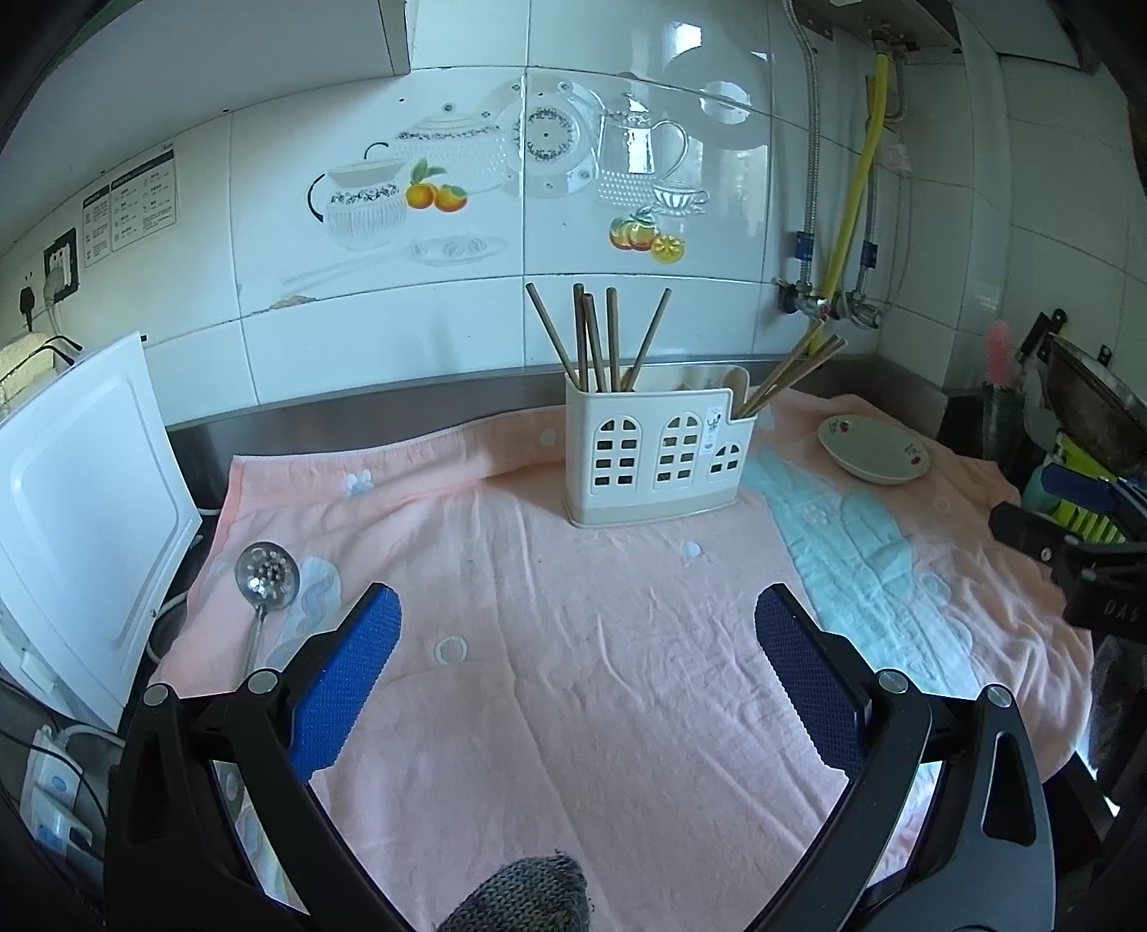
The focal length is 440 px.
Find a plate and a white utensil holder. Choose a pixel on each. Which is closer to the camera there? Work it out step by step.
Plate: at (878, 451), depth ≈ 56.1 cm
White utensil holder: at (659, 451), depth ≈ 40.7 cm
Comparison: 40.7 < 56.1
Closer: white utensil holder
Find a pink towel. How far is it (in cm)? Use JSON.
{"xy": [615, 720], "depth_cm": 25.8}
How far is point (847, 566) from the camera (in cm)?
38.0
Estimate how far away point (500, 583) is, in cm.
36.5
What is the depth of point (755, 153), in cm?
44.2
